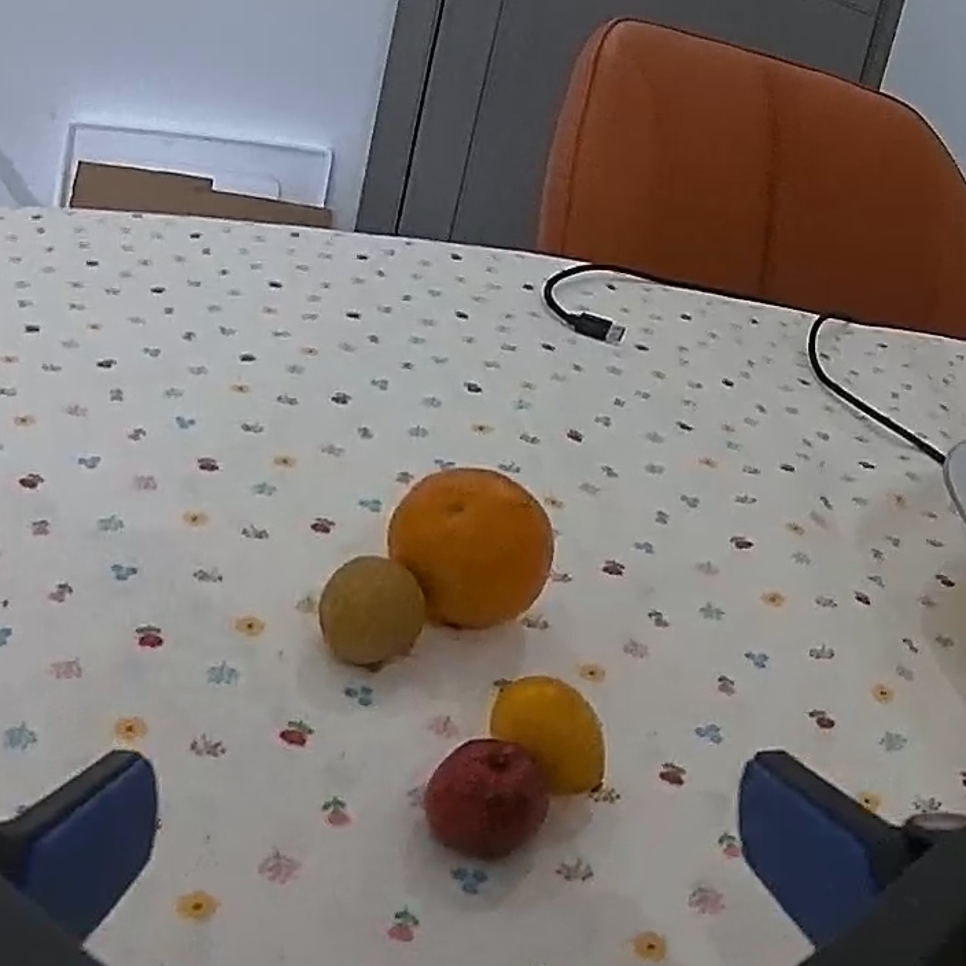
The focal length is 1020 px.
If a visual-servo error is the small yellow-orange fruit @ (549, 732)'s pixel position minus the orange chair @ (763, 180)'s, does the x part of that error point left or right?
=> left
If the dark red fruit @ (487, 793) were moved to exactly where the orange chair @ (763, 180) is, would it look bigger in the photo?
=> no
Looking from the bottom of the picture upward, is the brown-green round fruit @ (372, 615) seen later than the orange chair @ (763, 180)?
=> no
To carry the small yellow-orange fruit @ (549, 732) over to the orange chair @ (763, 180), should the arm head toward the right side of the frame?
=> yes
